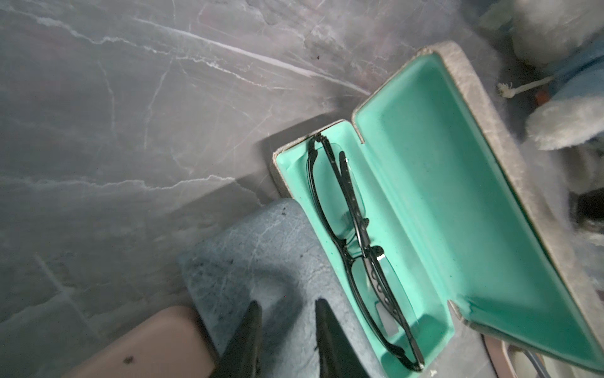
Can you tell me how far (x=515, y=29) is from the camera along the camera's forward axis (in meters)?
0.230

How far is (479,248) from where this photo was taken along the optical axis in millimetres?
118

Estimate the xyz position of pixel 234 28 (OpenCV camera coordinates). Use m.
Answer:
(-0.045, -0.110, 0.155)

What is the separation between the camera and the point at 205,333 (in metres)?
0.095

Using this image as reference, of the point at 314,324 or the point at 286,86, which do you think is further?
the point at 286,86

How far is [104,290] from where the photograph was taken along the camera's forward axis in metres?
0.109

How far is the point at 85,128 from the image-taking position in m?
0.119

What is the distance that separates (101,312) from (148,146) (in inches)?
3.38

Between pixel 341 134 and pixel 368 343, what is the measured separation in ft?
0.370

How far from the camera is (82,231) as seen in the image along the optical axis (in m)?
0.111

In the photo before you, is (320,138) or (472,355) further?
(472,355)

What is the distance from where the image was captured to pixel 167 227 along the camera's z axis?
12.3 cm

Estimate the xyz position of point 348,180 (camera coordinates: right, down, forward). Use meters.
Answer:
(0.032, -0.005, 0.128)

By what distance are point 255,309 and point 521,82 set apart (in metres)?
0.373

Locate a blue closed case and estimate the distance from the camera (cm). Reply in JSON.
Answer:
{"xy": [254, 262], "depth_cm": 9.9}

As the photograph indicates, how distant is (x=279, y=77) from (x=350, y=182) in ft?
0.306

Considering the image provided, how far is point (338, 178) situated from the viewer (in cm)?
12.8

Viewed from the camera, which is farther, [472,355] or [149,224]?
[472,355]
